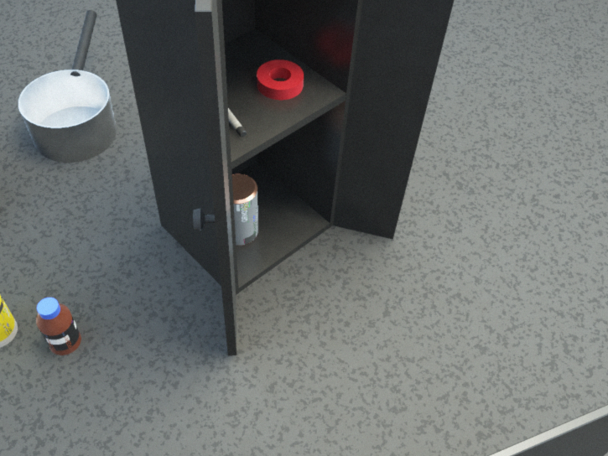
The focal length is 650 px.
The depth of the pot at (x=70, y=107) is 1.37 metres.
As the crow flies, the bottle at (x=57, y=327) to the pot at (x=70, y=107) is 0.59 metres.
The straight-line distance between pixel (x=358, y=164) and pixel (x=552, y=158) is 0.51 metres.
